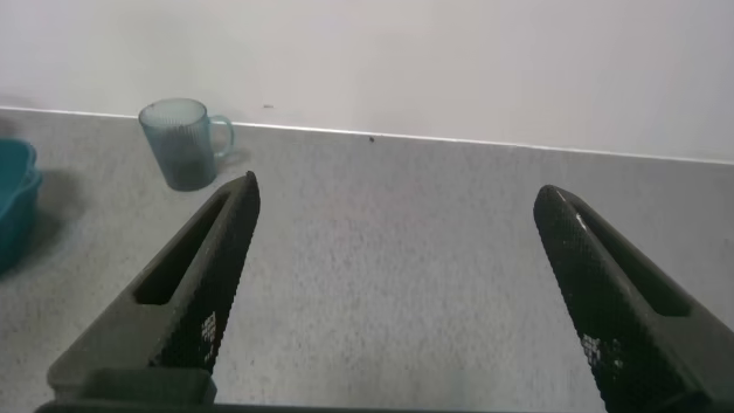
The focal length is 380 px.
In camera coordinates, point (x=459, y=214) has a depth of 56.0 centimeters.
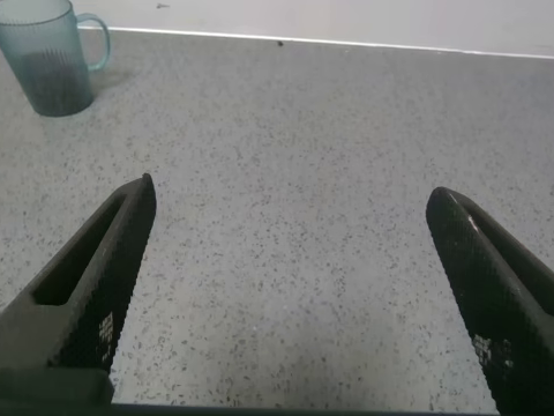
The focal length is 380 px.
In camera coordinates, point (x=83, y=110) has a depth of 44.4 centimeters.
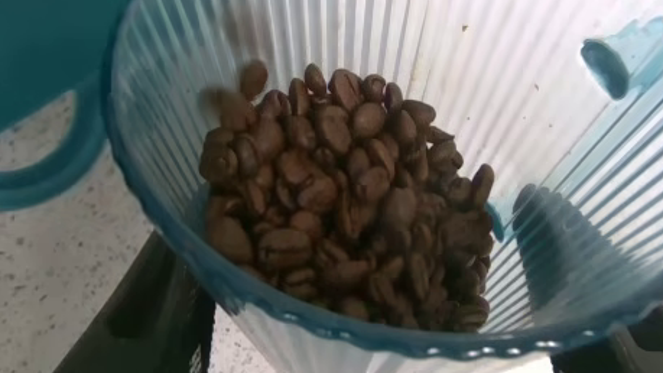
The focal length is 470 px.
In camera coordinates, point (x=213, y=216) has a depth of 10.7 centimeters.
